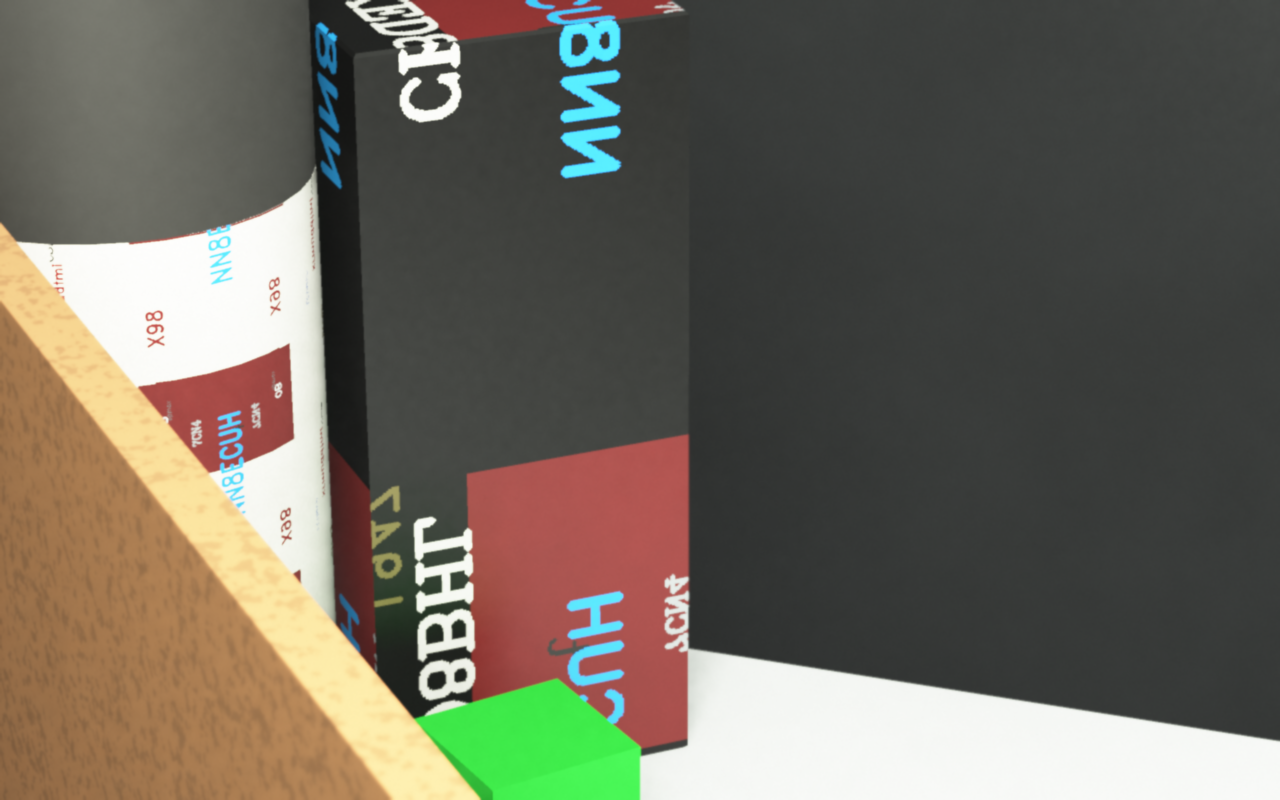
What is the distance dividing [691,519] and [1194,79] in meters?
0.235

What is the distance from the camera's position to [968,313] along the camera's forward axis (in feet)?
3.668

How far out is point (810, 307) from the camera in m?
1.136

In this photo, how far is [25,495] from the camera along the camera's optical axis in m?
0.514

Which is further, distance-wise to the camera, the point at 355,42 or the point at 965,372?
the point at 965,372

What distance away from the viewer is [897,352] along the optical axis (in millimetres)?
1132

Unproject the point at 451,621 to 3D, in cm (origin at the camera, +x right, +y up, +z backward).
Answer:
(-4.3, -5.0, -79.3)

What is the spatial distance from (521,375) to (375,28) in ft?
0.277

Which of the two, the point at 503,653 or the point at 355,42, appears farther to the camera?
the point at 503,653

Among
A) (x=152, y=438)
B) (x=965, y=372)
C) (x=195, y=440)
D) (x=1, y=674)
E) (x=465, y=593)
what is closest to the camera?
(x=152, y=438)

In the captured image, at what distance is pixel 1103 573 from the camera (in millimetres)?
1138

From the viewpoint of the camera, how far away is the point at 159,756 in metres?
0.467

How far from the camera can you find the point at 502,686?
80.5cm

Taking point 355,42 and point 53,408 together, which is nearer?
point 53,408

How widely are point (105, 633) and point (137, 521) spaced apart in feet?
0.107

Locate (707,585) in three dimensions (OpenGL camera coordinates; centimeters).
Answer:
(2.3, -6.3, -118.9)

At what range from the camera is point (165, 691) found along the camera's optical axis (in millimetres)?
458

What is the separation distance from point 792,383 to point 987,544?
8.3 centimetres

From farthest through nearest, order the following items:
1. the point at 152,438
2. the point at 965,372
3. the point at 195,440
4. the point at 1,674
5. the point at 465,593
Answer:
the point at 965,372 → the point at 465,593 → the point at 195,440 → the point at 1,674 → the point at 152,438

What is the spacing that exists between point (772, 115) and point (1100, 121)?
10.6 centimetres

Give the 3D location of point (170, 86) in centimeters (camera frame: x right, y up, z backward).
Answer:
(-9.3, 6.2, -69.8)

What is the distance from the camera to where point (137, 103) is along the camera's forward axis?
69.7 cm

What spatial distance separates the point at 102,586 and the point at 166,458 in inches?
1.26
